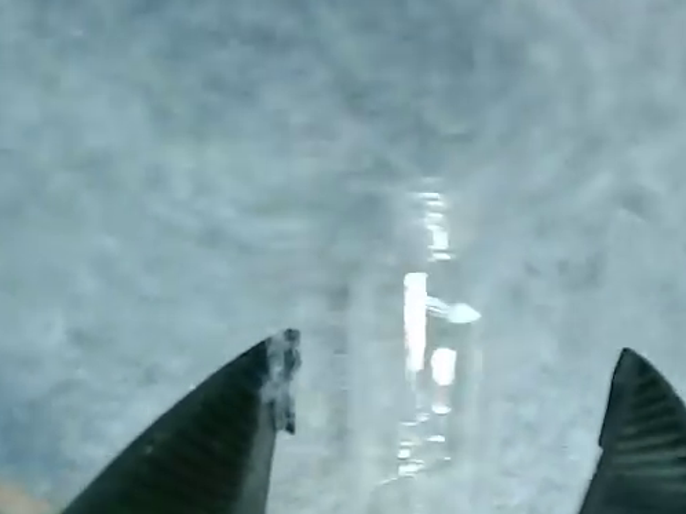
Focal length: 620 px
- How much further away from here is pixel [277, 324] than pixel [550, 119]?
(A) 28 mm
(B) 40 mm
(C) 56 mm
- A
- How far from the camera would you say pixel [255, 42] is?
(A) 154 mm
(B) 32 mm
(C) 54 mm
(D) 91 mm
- A
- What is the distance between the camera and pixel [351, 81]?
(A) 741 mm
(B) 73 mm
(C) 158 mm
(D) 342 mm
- C
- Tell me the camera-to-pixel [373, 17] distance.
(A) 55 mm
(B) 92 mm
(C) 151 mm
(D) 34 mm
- C
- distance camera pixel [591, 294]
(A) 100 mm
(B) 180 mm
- B
